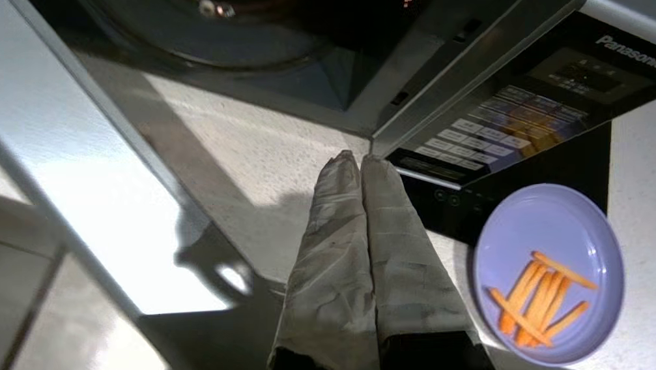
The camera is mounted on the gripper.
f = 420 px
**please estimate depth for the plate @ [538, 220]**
50.0 centimetres

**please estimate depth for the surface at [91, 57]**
39.6 centimetres

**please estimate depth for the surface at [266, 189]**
42.5 centimetres

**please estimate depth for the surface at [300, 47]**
40.9 centimetres

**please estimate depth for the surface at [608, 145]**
57.5 centimetres

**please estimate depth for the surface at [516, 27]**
25.0 centimetres

